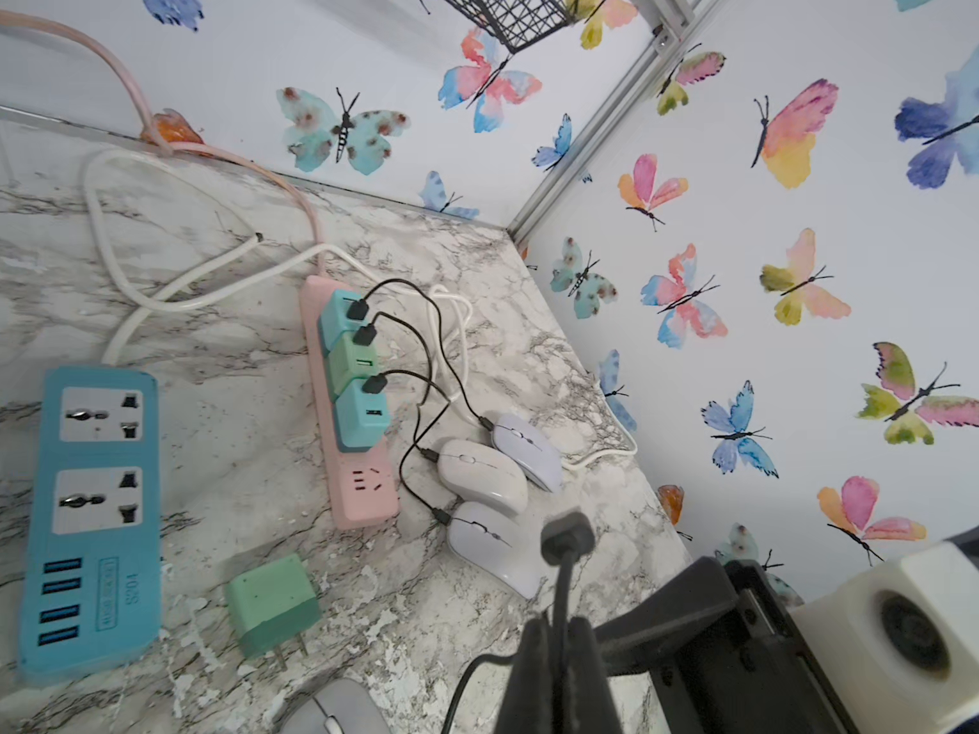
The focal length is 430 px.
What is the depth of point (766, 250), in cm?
62.6
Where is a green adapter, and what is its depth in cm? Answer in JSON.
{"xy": [273, 601], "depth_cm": 27.2}
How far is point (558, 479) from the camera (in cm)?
52.3
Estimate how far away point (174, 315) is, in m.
0.337
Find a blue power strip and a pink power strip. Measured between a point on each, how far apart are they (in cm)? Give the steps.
Blue power strip: at (89, 612), depth ≈ 21.4 cm
Pink power strip: at (358, 475), depth ≈ 34.7 cm
Offset across the image ≈ 8.7 cm
Depth offset = 34.7 - 21.4 = 13.3 cm
Straight-line distance = √(offset across the image² + depth offset²) = √(8.7² + 13.3²) = 15.9 cm
